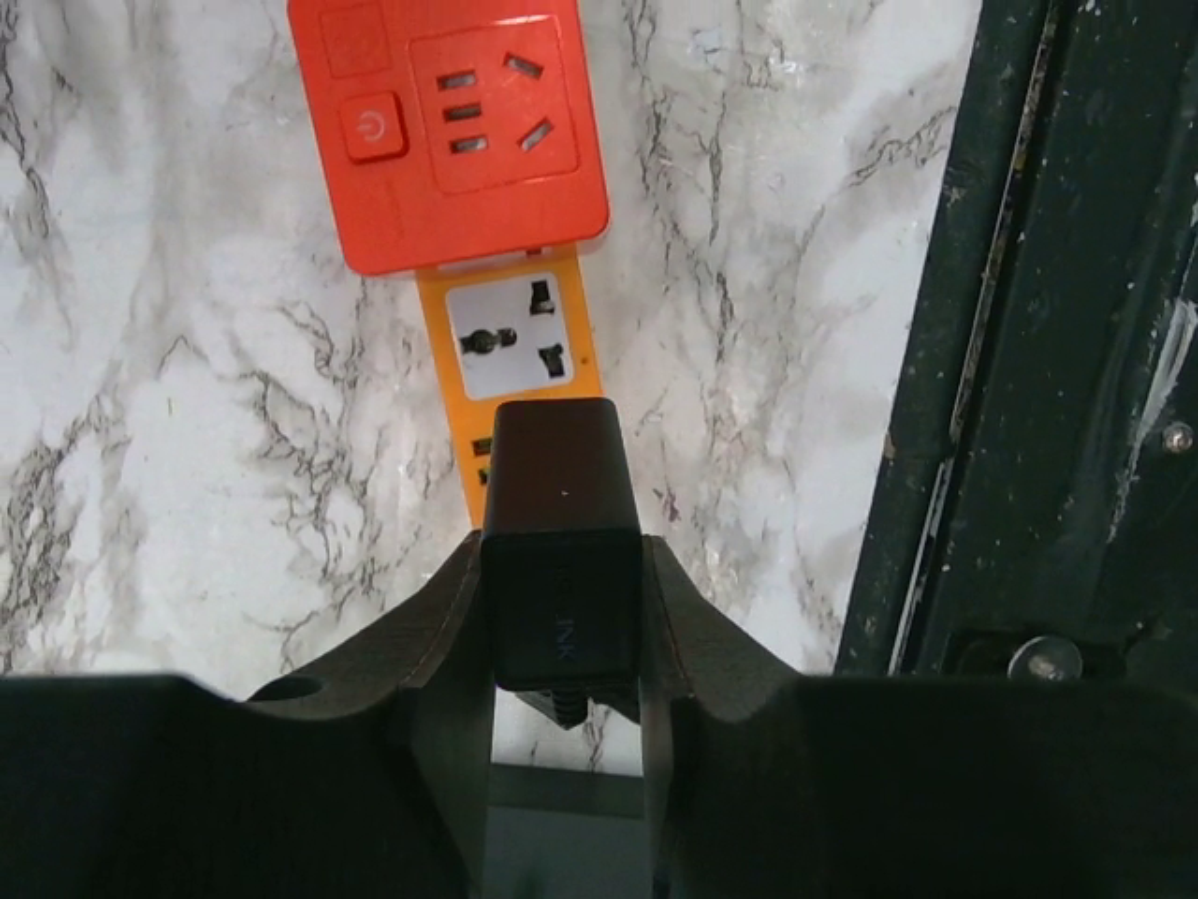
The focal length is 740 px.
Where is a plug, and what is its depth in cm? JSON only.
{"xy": [558, 579], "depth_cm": 11.8}
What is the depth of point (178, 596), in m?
0.268
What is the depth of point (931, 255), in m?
0.258
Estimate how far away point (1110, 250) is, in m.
0.259
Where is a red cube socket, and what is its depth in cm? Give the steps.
Location: (452, 103)
Opposite edges: (316, 140), (590, 98)
Span in the image = √((590 - 316)² + (140 - 98)²) = 277 px
Physical span ≈ 5.8 cm
Depth = focal length × physical span / span in the image = 740 × 5.8 / 277 = 15.5 cm
